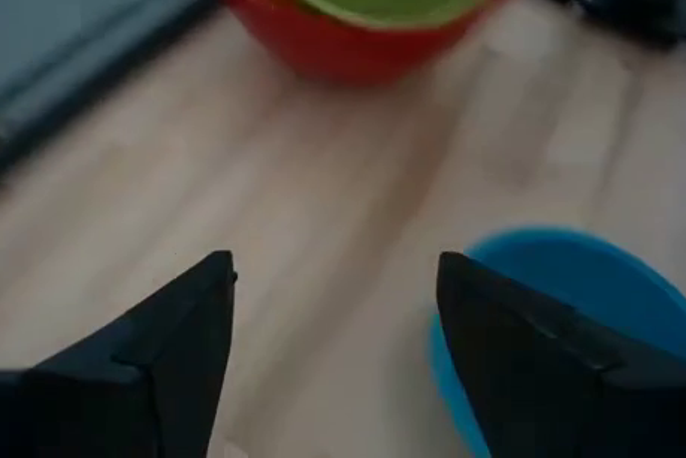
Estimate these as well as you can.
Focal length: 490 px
Could you estimate how far the blue bowl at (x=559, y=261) is from the fingertips of the gripper (centimeters)? Reply in plain English.
The blue bowl sits 24.0 cm from the gripper's fingertips.
